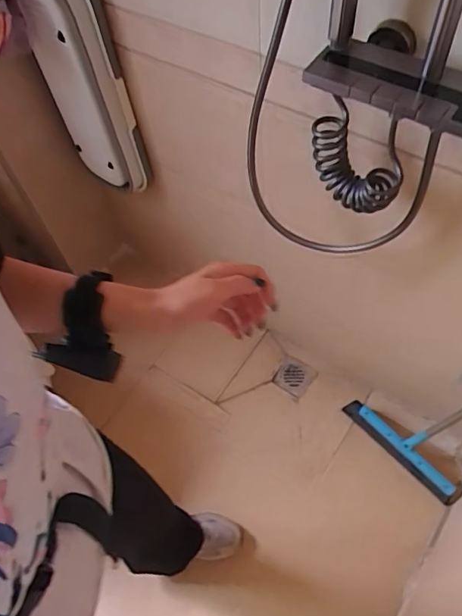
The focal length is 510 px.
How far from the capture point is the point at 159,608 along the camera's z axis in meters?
1.191

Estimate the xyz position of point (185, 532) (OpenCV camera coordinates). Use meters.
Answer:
(-0.107, 0.522, 1.182)

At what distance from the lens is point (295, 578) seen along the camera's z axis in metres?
1.235

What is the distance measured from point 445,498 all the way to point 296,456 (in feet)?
1.222

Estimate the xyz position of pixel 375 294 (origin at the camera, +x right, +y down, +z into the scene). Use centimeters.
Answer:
(31.6, -3.1, 111.9)

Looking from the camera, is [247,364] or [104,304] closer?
[104,304]

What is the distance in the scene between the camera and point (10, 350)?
30.0 centimetres

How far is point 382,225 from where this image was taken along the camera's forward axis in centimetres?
90.7

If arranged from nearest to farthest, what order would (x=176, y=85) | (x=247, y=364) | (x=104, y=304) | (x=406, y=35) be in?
1. (x=104, y=304)
2. (x=406, y=35)
3. (x=176, y=85)
4. (x=247, y=364)

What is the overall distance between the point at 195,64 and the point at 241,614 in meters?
1.191

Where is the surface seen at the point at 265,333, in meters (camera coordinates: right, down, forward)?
(0.103, 0.074, 1.523)

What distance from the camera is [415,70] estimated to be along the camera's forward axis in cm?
59.7

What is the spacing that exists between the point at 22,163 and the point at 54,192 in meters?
0.101

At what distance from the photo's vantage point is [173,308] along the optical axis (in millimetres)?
453

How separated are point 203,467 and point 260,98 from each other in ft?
3.087

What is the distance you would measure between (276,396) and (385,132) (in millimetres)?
867

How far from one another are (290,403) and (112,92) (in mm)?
926

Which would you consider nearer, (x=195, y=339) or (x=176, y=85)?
(x=176, y=85)

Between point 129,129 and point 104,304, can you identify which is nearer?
point 104,304

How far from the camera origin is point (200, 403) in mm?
1463

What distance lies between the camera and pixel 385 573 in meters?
1.227

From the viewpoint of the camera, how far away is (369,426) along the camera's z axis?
4.401ft

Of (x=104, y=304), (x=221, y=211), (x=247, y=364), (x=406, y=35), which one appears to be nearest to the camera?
(x=104, y=304)
